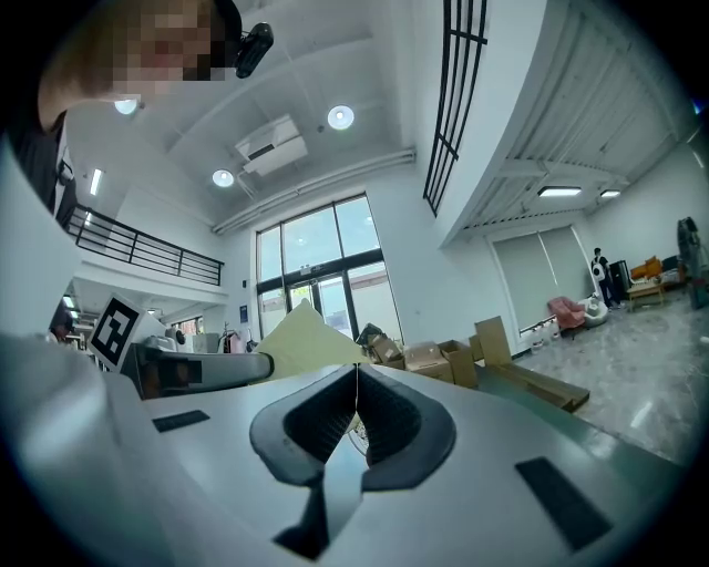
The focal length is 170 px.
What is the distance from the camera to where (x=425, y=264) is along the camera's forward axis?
3206 mm

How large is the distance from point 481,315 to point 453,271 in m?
1.008

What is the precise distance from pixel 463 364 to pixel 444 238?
6.898ft

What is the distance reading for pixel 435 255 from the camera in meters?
3.188

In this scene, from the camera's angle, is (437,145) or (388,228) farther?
(388,228)

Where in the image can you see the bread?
[297,337]

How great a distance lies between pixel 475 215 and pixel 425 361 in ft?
8.759

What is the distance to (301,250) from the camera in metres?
4.140

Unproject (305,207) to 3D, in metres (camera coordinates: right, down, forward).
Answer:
(-1.371, -2.009, 4.159)

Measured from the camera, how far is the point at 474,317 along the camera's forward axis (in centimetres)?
279.3

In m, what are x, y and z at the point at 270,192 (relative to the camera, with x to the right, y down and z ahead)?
(-2.524, -2.674, 4.279)

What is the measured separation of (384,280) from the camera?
139.24 inches

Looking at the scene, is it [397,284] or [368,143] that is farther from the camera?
[368,143]

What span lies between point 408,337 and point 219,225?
5.908 metres

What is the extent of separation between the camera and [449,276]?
120.08 inches

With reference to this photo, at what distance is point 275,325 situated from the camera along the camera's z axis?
390.9cm

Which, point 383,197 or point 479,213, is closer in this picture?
point 479,213

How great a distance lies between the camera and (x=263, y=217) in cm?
427.0
